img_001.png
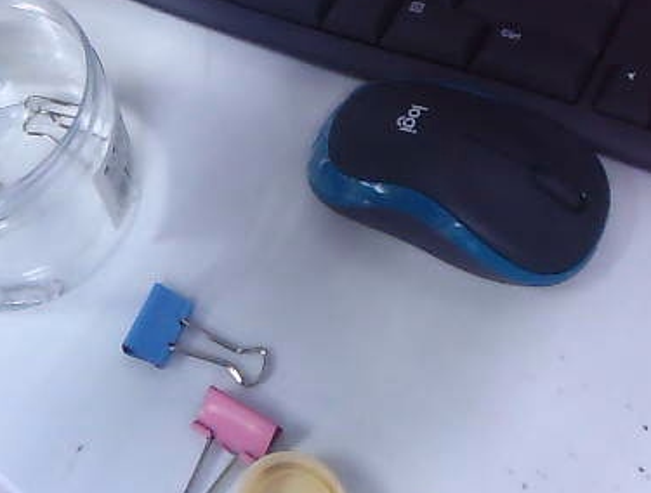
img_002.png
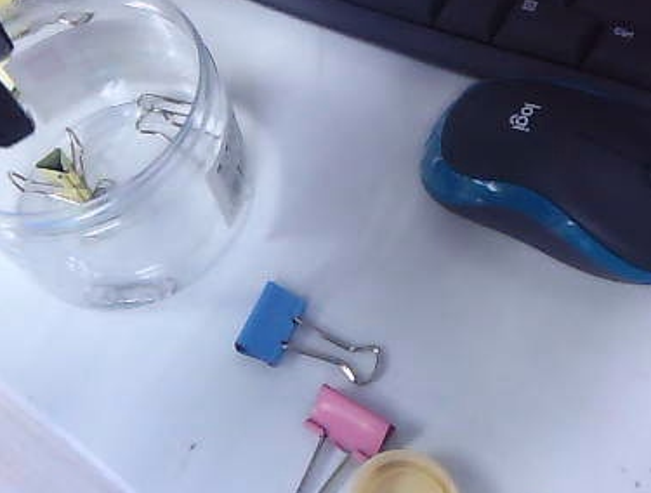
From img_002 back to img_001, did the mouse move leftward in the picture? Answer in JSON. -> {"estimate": "yes"}
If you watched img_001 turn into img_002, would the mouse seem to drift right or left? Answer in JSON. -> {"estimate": "right"}
